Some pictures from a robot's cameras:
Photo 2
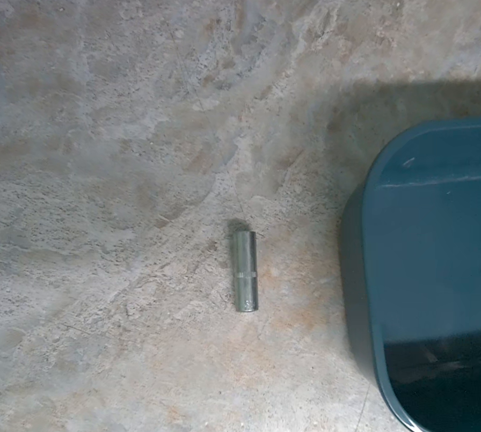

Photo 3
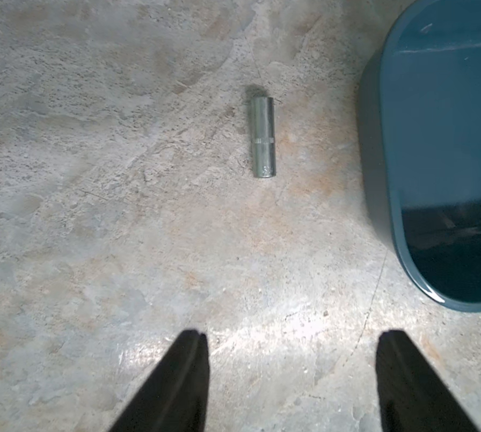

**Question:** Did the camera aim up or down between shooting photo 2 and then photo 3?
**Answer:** Down.

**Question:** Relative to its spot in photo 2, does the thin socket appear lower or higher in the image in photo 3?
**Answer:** Higher.

